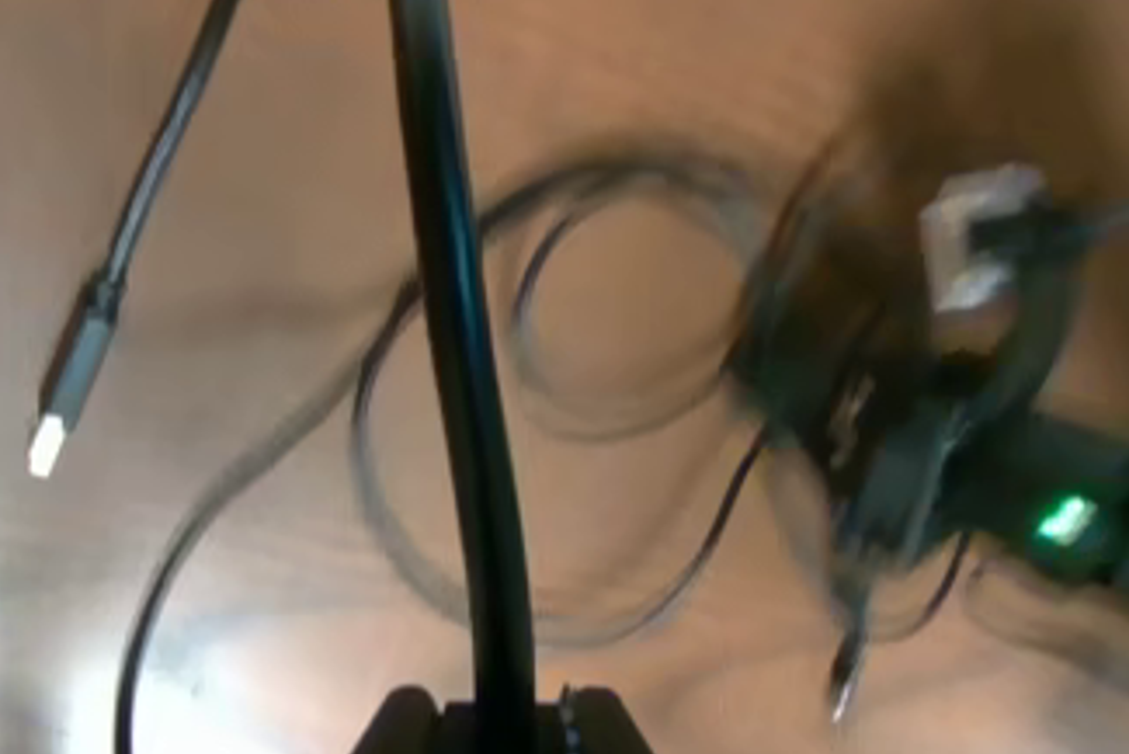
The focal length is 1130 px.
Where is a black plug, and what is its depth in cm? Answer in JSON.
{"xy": [85, 345], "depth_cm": 38.0}
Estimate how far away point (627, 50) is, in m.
0.434
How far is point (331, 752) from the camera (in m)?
0.436
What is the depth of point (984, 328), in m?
0.491
